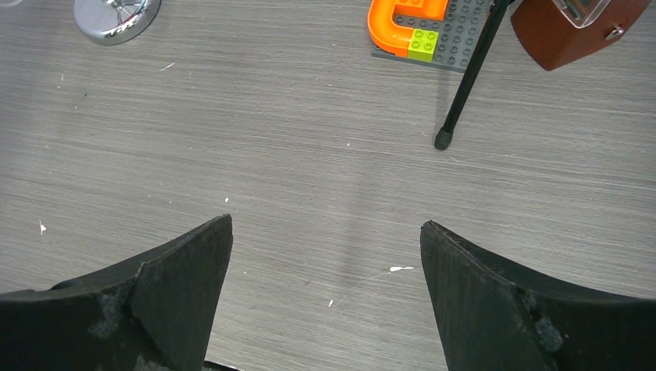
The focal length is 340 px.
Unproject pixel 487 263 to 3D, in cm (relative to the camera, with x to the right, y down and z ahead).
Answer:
(4.4, 2.2, 9.2)

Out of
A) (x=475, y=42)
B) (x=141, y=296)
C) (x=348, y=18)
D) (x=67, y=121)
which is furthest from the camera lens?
(x=67, y=121)

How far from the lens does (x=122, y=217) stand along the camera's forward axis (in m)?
0.457

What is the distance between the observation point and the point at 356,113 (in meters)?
0.441

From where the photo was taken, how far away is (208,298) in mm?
122

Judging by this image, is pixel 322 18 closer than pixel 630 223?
No

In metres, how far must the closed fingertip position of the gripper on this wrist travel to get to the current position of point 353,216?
0.261

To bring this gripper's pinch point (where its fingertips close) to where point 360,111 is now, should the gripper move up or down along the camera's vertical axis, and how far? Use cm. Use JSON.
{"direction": "up", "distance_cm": 11.5}

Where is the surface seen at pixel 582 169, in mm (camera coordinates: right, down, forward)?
(290, -19, 380)

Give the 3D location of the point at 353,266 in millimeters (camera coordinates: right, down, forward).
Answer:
(27, 94, 393)

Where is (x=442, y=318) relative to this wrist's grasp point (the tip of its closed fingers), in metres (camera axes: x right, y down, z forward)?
(0.044, 0.031, -0.030)

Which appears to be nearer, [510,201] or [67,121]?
[510,201]

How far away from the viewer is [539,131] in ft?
1.305

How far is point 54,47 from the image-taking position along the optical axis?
1.826ft

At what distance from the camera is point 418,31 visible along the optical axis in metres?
0.423

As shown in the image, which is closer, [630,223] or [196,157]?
[630,223]

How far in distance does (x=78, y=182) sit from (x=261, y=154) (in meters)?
0.279

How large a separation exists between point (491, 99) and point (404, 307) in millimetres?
276

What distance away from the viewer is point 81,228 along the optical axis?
1.518 ft

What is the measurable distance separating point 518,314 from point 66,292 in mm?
93

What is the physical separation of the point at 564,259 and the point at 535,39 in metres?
0.263

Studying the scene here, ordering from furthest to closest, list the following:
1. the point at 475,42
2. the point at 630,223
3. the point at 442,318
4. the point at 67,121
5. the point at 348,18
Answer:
the point at 67,121
the point at 348,18
the point at 475,42
the point at 630,223
the point at 442,318

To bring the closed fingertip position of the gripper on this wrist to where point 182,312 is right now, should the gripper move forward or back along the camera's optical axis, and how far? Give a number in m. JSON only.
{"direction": "back", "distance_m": 0.049}

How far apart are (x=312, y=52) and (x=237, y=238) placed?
27.8cm

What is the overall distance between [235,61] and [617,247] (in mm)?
531

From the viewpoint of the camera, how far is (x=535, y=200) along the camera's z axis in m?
0.380

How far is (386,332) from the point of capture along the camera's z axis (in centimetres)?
37.0
